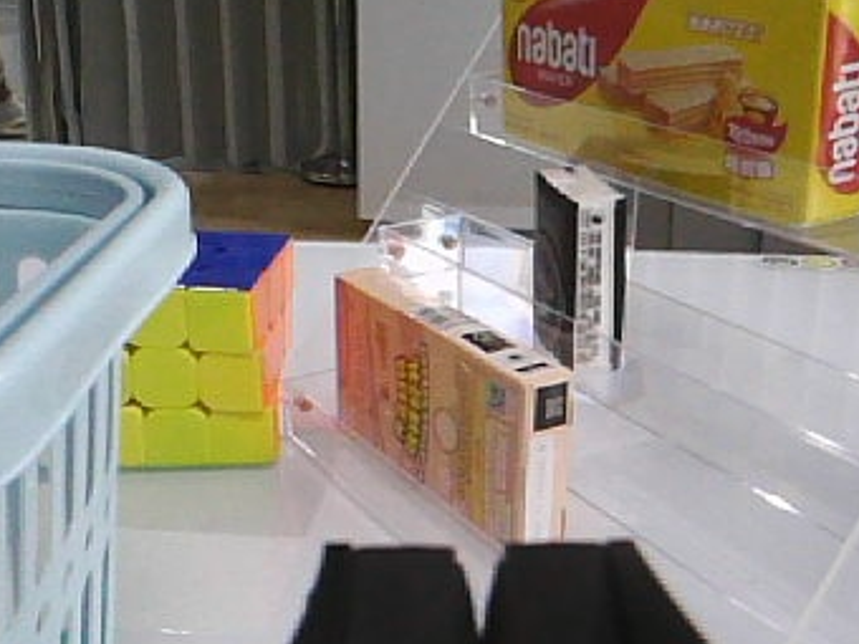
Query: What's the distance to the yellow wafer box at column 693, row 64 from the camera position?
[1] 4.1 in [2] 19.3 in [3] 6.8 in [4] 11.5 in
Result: [2]
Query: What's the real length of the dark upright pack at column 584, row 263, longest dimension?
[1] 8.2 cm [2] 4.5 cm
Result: [1]
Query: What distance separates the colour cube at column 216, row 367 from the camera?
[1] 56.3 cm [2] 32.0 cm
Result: [1]
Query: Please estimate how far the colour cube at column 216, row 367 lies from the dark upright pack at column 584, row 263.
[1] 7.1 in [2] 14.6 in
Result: [1]
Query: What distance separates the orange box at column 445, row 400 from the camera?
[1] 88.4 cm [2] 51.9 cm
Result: [2]
